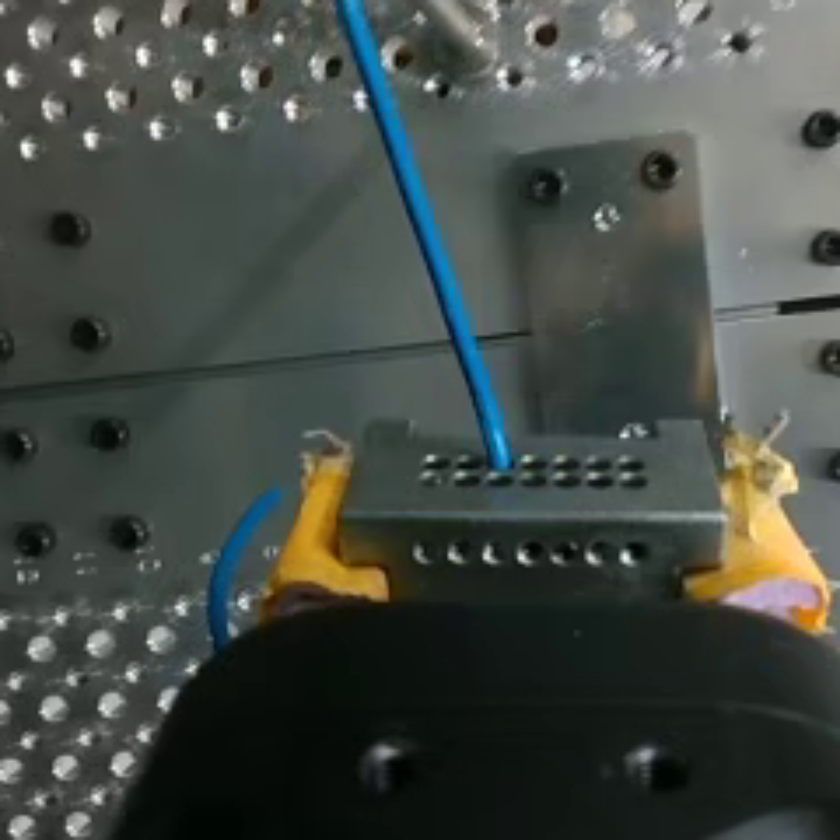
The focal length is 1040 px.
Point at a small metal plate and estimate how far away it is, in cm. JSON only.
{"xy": [614, 278], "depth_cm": 28.6}
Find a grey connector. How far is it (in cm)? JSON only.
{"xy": [530, 502], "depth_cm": 11.9}
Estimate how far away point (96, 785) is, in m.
0.336
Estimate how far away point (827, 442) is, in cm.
29.1
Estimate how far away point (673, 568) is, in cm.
11.9
